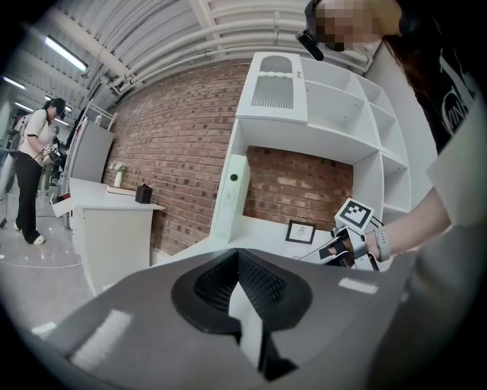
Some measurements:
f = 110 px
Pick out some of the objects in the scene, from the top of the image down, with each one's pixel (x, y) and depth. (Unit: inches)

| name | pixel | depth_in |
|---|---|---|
| black tissue box | [143, 195] | 26.8 |
| white desk | [263, 235] | 23.1 |

